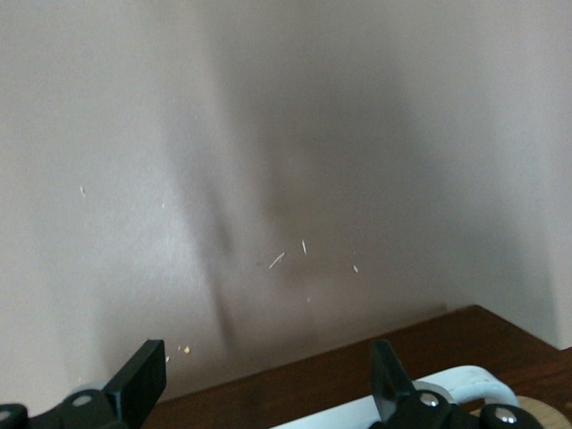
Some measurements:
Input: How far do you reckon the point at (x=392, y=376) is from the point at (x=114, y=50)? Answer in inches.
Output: 10.3 inches.
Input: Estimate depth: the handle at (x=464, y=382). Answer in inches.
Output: 6.4 inches.
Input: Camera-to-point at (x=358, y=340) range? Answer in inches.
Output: 11.5 inches.
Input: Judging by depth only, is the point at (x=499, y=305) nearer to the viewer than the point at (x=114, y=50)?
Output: No.
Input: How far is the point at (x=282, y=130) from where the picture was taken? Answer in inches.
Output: 10.3 inches.
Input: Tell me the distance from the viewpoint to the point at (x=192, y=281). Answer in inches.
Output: 10.5 inches.
